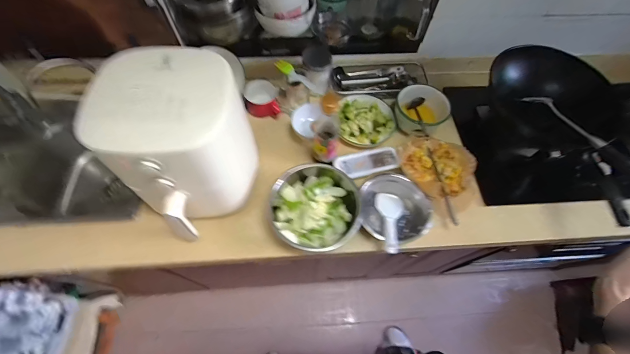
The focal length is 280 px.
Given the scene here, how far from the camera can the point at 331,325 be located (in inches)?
50.82

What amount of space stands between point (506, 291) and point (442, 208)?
1.00m

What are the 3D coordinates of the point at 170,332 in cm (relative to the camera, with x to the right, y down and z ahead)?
(-61.3, 66.1, 120.4)

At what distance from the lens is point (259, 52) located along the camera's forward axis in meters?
0.88

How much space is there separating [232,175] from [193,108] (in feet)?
0.50

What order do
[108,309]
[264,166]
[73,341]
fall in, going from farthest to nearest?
[108,309] → [73,341] → [264,166]

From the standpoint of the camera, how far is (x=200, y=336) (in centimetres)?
123.9

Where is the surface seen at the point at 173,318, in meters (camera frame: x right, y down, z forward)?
(-0.612, 0.615, 1.227)

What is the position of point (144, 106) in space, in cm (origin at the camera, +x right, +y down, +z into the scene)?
(-28.2, -11.6, 46.9)

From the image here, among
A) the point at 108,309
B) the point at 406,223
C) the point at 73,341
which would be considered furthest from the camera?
the point at 108,309

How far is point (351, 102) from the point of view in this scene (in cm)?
85.6

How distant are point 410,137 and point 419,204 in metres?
0.20

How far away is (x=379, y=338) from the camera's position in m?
1.27

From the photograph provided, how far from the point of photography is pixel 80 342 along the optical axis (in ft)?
3.46

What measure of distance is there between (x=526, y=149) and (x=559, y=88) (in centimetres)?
16.1

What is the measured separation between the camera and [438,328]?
127.6cm

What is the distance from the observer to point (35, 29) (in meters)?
0.70

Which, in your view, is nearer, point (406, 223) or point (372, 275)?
point (406, 223)

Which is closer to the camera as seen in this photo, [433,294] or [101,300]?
[101,300]

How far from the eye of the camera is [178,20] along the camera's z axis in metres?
0.76

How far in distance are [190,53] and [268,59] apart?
0.34 meters

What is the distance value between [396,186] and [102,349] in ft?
4.16

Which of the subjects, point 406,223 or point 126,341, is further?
point 126,341
